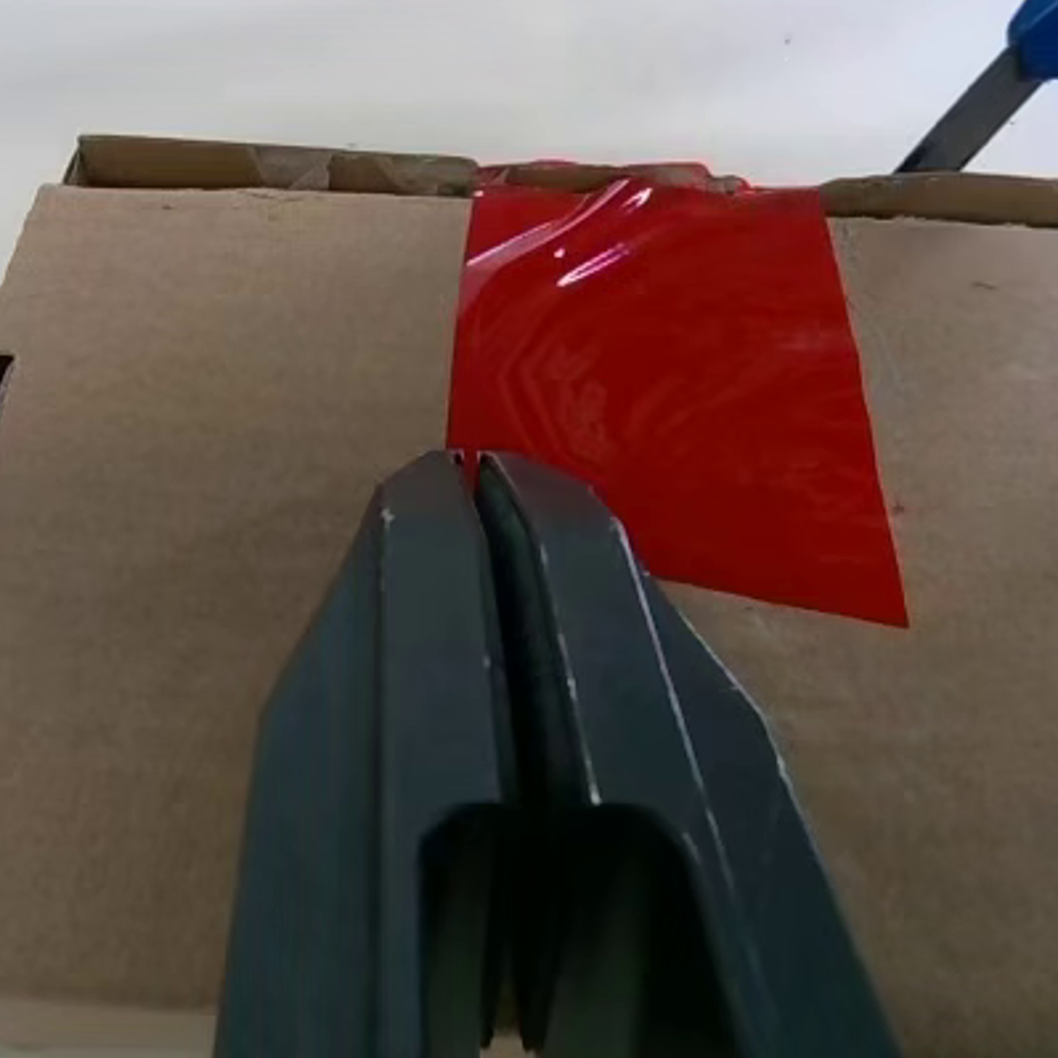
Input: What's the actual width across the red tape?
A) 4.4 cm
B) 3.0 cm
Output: A
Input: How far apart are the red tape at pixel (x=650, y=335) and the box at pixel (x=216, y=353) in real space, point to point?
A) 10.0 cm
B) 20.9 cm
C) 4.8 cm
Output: C
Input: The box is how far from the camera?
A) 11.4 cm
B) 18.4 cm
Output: A
